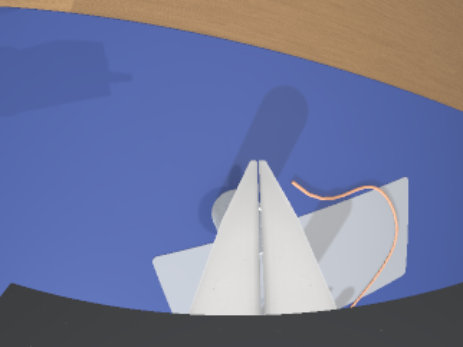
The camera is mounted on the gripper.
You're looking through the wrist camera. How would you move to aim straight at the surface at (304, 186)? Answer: 8.6 centimeters to the right / 17.9 centimeters down
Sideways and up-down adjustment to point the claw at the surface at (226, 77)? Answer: 4.3 centimeters to the left / 0.8 centimeters up
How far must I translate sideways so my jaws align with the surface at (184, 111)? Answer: 10.4 centimeters to the left
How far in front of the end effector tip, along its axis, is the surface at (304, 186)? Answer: 30.1 centimeters
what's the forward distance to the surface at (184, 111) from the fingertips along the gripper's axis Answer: 27.2 centimeters
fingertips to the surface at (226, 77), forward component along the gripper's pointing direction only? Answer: 30.1 centimeters
